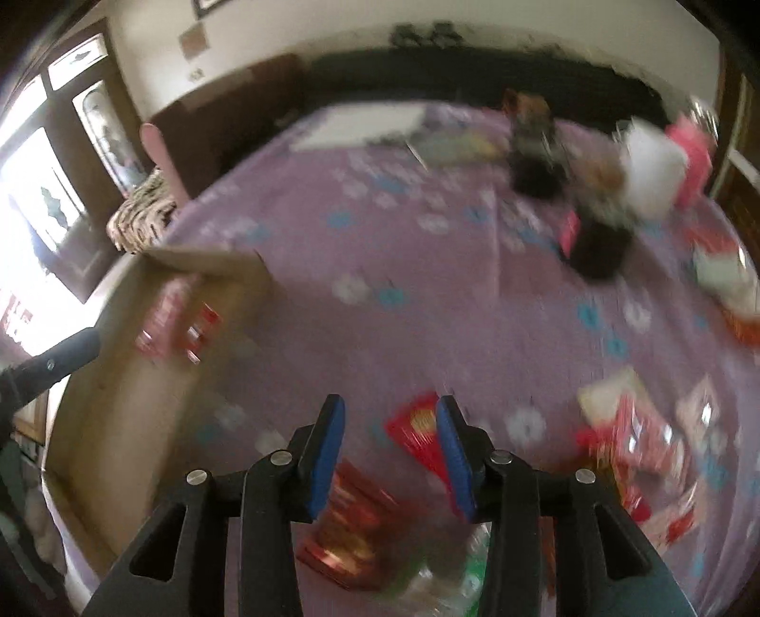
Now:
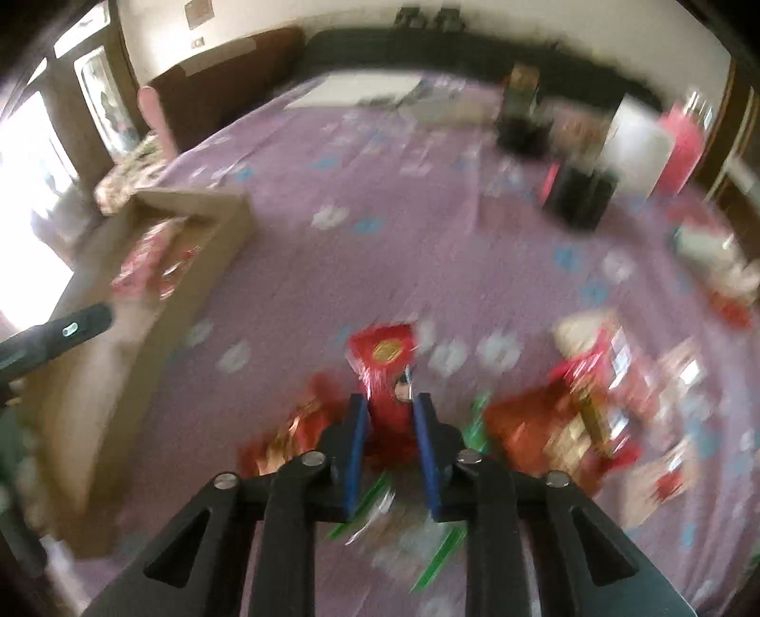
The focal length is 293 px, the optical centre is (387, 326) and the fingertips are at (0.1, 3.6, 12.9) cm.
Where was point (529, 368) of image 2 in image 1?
[557, 436]
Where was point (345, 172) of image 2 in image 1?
[361, 228]
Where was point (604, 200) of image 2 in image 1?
[623, 243]
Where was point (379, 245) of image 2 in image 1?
[405, 315]
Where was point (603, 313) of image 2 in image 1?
[623, 374]
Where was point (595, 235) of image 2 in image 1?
[616, 281]
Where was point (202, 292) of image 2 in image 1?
[228, 360]
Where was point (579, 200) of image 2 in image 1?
[600, 248]
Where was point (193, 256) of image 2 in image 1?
[215, 321]
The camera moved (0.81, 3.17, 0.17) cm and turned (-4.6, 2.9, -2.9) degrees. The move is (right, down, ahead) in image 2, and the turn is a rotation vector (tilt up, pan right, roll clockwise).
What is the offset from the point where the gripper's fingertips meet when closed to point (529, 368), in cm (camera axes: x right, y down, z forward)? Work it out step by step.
In image 1: (557, 436)
Lens distortion: too large to triangulate
Depth: about 14.6 cm
Right of the camera: about 7.8 cm
Down from the camera: about 2.3 cm
Offset = (right, down, depth) - fingertips = (7.8, 2.3, 14.6) - (0.1, 3.6, 12.9) = (7.7, -1.3, 1.7) cm
Between the fingers? no
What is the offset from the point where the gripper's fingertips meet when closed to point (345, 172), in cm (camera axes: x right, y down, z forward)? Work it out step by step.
In image 1: (361, 228)
Lens distortion: too large to triangulate
Depth: about 23.6 cm
Right of the camera: about -3.8 cm
Down from the camera: about -13.9 cm
Offset = (right, down, depth) - fingertips = (-3.8, -13.9, 23.6) - (0.1, 3.6, 12.9) = (-3.9, -17.5, 10.7) cm
Between the fingers? no
